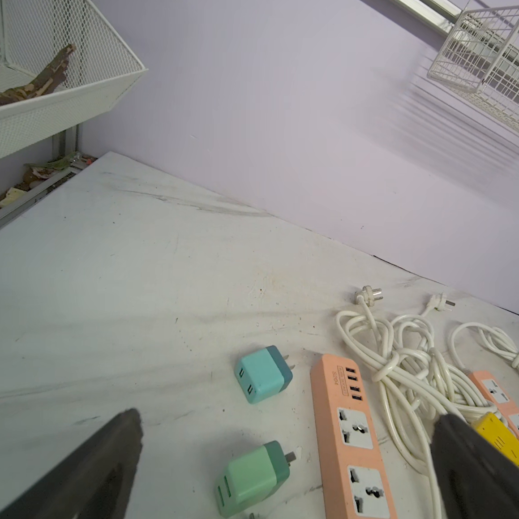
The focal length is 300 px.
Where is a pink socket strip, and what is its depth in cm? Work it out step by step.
Pixel: (352, 442)
Edge pixels: (318, 448), (377, 441)
Apparent size = √((377 - 318)² + (448 - 441)²) = 59 px
Actual size ≈ 5.7 cm
Distance = focal length · actual size / apparent size = 300 · 5.7 / 59 = 29.0 cm
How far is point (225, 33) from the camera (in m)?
0.45
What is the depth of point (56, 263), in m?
0.32
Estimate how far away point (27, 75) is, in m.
0.32
